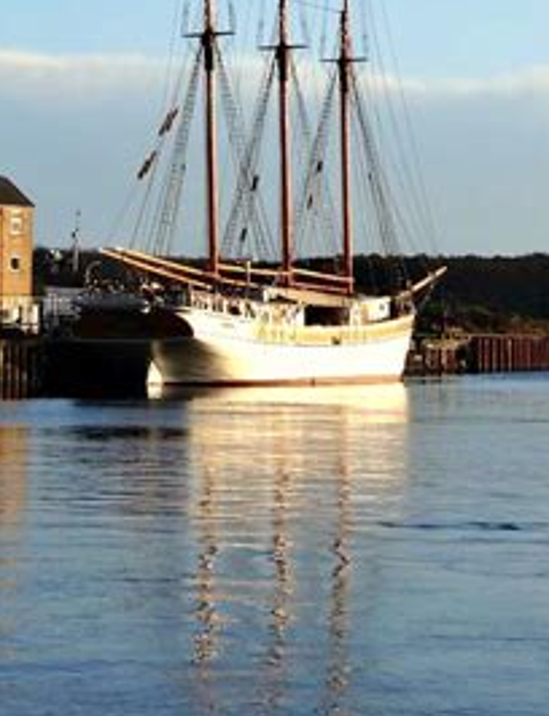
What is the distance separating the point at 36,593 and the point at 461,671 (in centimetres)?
806

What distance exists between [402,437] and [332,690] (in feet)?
165

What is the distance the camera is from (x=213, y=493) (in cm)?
5019

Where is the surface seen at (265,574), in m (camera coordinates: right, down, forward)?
(-0.16, 3.38, 35.38)

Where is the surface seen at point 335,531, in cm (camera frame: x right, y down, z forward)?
(112, 323, 4223)

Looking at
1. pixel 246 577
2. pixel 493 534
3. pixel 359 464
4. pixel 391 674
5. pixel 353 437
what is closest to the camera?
pixel 391 674

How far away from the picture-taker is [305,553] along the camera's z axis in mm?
38491

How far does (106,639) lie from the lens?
93.1ft

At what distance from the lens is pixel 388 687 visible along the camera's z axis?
83.9 feet

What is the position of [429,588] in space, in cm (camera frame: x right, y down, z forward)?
(232, 345, 3425)

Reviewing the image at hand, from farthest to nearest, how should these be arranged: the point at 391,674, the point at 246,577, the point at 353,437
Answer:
1. the point at 353,437
2. the point at 246,577
3. the point at 391,674

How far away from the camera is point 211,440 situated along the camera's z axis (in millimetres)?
70755

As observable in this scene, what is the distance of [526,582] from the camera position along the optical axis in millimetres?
35382

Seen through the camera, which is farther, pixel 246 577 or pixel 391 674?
pixel 246 577

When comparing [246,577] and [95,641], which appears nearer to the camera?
[95,641]

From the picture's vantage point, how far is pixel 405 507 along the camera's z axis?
158 ft

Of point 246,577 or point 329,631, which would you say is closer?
point 329,631

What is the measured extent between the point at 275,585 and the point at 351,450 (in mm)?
33275

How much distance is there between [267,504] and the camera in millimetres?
47540

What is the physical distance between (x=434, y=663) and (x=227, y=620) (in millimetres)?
3853

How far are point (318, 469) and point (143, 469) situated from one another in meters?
4.58

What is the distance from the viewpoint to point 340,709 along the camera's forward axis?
24.2 meters

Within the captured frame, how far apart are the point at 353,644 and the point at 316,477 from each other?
27285 mm
